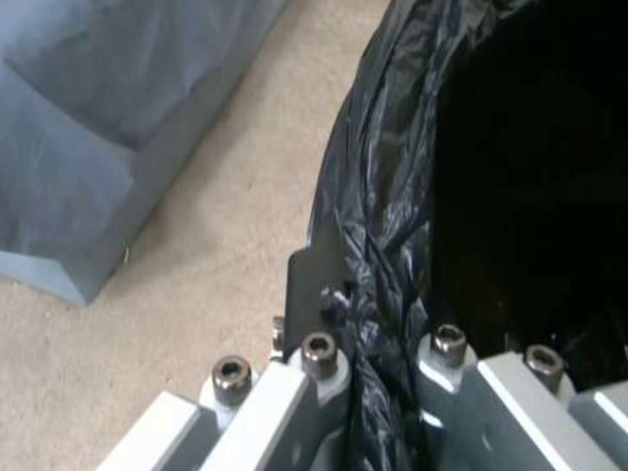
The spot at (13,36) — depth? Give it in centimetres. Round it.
~41 cm
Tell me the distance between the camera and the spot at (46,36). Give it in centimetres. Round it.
~43 cm
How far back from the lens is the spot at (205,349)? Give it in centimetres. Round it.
~53 cm
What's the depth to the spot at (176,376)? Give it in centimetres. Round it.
~52 cm
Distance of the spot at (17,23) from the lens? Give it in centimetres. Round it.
~42 cm
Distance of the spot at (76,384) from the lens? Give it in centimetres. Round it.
~54 cm
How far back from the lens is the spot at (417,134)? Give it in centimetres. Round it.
~11 cm
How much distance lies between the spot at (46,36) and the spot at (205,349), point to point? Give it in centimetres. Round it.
~32 cm
